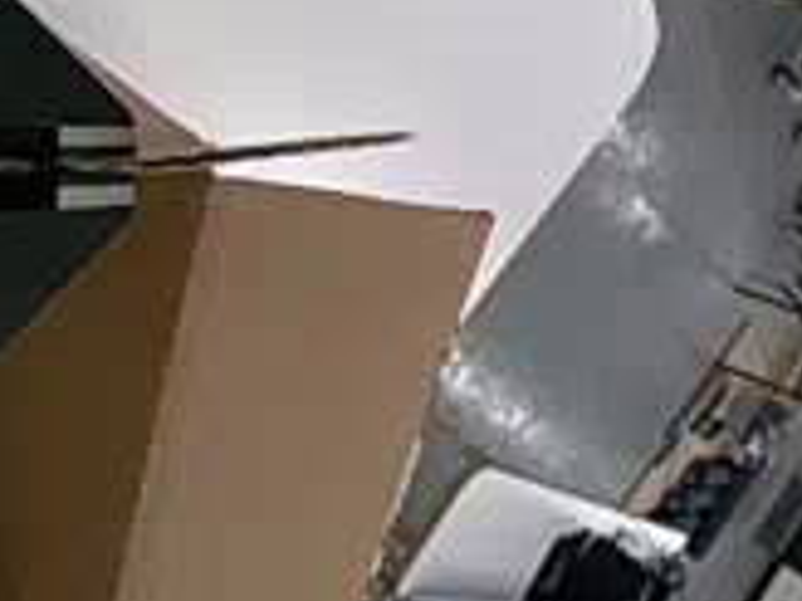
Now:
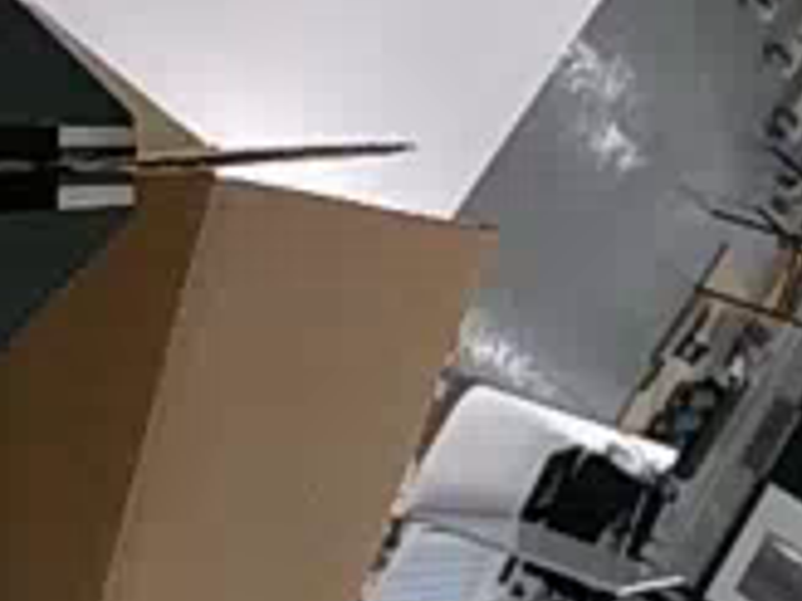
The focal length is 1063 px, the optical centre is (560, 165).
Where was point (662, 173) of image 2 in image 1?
[686, 247]
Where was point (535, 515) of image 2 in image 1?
[537, 600]
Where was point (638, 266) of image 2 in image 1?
[657, 339]
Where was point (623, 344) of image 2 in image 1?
[639, 420]
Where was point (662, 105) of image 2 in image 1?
[689, 180]
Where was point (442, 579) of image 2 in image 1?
out of view
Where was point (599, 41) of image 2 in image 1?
[628, 114]
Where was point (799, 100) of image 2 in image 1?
out of view
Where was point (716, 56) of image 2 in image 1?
[745, 134]
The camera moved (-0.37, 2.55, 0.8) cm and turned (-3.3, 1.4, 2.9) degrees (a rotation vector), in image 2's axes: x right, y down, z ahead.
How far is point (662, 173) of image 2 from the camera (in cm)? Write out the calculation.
Same point in image 1: (686, 247)
Lens distortion: small
Corrected for the turn = (686, 247) rotated by (3.3, -1.4, -2.9) degrees = (662, 180)
Parallax in y = 180 - 173 = 7 px, too small to triangulate
Depth ≈ 370.3 cm
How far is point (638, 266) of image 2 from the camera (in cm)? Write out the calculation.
Same point in image 1: (657, 339)
Lens distortion: small
Corrected for the turn = (657, 339) rotated by (3.3, -1.4, -2.9) degrees = (637, 272)
Parallax in y = 272 - 266 = 6 px, too small to triangulate
Depth ≈ 388.1 cm
